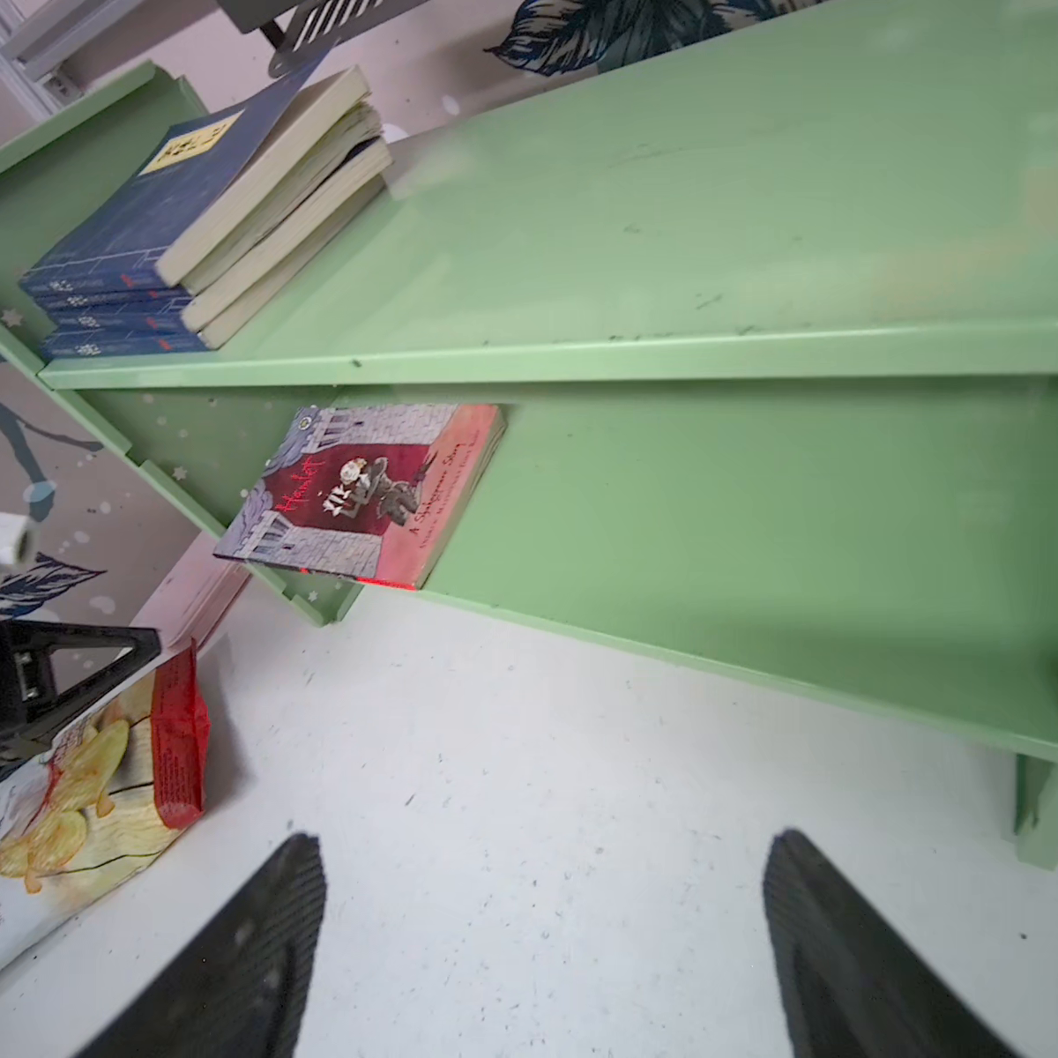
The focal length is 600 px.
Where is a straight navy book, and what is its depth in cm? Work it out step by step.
Pixel: (104, 258)
Edge pixels: (93, 293), (302, 85)
Apparent size = √((302 - 93)² + (293 - 85)²) = 295 px
Actual size ≈ 12.5 cm
Depth = focal length · actual size / apparent size = 600 · 12.5 / 295 = 25.4 cm
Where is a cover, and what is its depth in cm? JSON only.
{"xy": [351, 509], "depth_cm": 39.5}
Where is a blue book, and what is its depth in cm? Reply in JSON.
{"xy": [69, 343], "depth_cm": 32.2}
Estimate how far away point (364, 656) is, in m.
0.497
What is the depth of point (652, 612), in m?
0.271
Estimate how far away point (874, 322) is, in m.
0.112
